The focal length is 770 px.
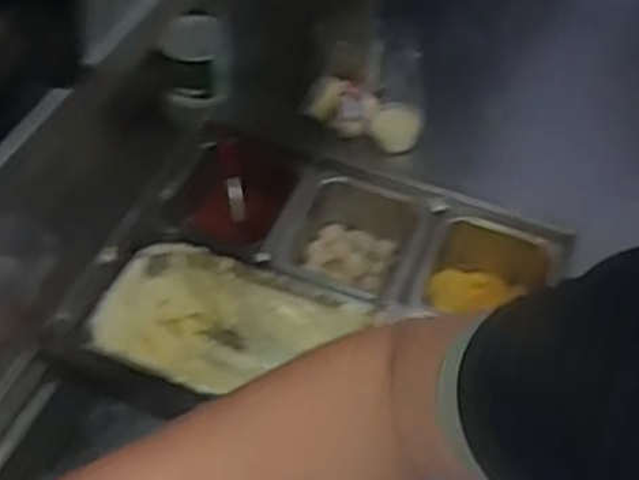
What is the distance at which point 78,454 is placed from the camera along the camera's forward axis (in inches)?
35.11

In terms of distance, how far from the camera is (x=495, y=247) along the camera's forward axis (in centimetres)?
95.7

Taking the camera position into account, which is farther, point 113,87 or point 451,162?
point 113,87

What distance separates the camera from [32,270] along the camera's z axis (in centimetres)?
76.4

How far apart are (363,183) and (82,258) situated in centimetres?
34.8

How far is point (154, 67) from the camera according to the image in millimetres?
995

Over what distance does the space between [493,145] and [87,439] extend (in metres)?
0.572

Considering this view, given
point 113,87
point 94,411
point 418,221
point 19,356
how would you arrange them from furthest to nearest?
point 113,87
point 418,221
point 94,411
point 19,356

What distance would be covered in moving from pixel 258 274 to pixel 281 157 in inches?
7.83

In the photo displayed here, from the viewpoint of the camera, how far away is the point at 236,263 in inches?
34.80

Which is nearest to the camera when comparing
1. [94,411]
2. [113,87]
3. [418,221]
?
[94,411]

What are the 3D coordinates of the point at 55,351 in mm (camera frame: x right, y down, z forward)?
(-265, 111, 779)

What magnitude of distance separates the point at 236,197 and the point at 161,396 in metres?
0.295

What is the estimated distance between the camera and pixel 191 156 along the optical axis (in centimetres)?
95.7

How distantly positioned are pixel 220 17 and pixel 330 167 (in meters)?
0.231

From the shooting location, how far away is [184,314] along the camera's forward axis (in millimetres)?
974

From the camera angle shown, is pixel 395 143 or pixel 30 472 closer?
pixel 30 472

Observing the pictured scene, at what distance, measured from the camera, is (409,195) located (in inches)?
37.77

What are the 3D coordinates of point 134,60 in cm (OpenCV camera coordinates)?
(-24.0, -23.2, 100.2)

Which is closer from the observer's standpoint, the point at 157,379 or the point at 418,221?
the point at 157,379

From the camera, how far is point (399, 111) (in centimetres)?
93.8

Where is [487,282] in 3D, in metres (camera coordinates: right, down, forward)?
(0.215, 0.055, 0.975)

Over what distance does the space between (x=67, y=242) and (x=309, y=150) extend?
1.068 feet
